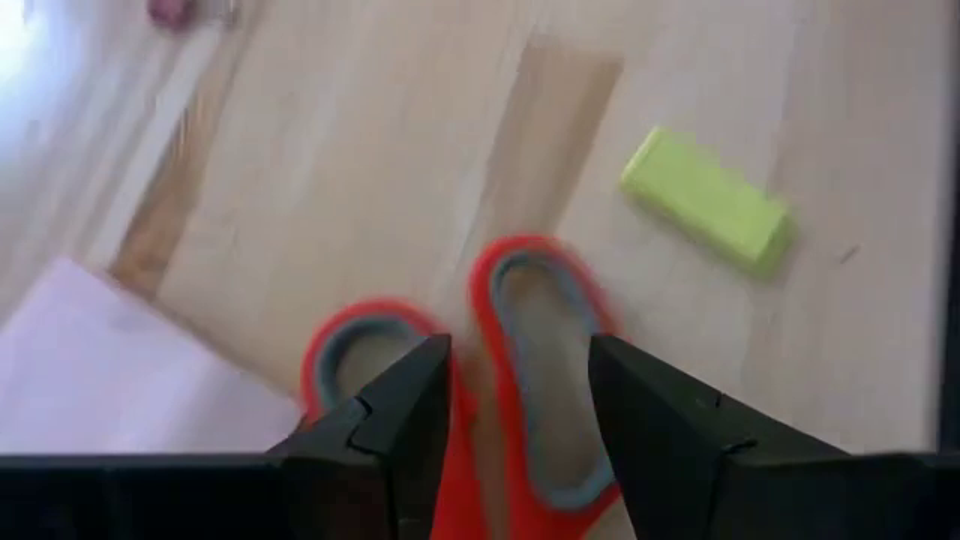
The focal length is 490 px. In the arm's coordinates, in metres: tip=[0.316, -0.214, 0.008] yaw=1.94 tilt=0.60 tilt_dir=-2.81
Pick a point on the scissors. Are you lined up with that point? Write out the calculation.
Scissors: pixel (512, 393)
Going straight down, the gripper lands at: (521, 363)
Error right in the image ≈ -0.003 m
Error up in the image ≈ -0.007 m
Image right, in the arm's axes = (cos(yaw), sin(yaw)) = (cos(1.94), sin(1.94)) = (-0.361, 0.933)
Image up, in the arm's axes = (-sin(yaw), cos(yaw)) = (-0.933, -0.361)
Move = error right × image right + error up × image up = -0.003 × (-0.361, 0.933) + (-0.007) × (-0.933, -0.361) = (0.008, 0.000) m
Goal = tip + move = (0.316, -0.214) + (0.008, 0.000) = (0.324, -0.214) m
Length of the move = √(0.008² + 0.000²) = 0.008 m
Lined up (within 0.02 m)? 0.008 < 0.02, so yes
